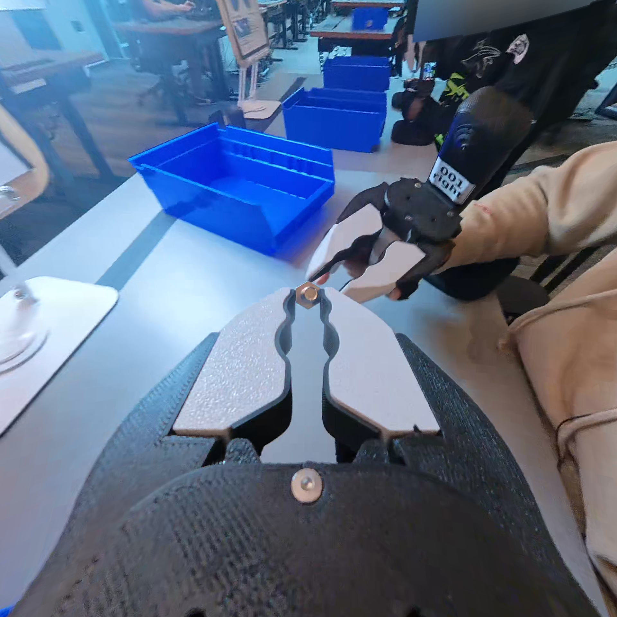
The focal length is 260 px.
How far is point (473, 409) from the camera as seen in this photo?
0.069 m

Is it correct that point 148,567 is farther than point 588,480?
No

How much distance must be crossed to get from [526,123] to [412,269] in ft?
0.353

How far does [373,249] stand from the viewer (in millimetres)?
262

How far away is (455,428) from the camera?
2.54 inches

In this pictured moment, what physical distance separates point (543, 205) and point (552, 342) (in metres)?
0.185

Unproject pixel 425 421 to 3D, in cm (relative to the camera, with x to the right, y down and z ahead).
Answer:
(3.0, 2.9, 6.6)

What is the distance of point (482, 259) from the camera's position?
35.7cm

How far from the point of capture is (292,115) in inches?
29.46

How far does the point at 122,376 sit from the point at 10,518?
13.8cm

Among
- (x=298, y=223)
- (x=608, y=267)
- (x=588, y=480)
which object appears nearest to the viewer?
(x=588, y=480)

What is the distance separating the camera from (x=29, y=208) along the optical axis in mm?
1740

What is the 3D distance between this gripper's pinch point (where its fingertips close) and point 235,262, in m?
0.320

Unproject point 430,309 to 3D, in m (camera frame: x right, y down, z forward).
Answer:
(0.175, 0.002, 0.370)

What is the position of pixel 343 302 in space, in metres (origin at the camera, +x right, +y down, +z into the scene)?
(0.015, -0.003, 0.113)

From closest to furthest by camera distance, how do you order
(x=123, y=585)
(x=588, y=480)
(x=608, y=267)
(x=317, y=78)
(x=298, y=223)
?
1. (x=123, y=585)
2. (x=588, y=480)
3. (x=608, y=267)
4. (x=298, y=223)
5. (x=317, y=78)

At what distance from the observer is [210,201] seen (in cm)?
39.8

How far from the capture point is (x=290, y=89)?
121.0 centimetres

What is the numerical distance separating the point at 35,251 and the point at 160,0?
287.9cm

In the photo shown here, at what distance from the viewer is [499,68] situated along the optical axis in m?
0.725

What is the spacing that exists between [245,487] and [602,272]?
0.385m

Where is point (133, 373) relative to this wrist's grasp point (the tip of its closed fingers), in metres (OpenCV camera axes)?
(-0.210, 0.087, 0.166)

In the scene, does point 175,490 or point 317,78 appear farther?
point 317,78

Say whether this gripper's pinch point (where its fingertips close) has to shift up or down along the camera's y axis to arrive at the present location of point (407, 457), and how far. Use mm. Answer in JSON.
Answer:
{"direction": "down", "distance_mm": 42}

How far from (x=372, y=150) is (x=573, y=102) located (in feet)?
1.863

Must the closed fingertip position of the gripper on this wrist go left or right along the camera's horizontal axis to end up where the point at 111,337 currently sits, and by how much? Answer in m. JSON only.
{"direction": "left", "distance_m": 0.259}

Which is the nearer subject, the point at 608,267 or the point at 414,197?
the point at 414,197
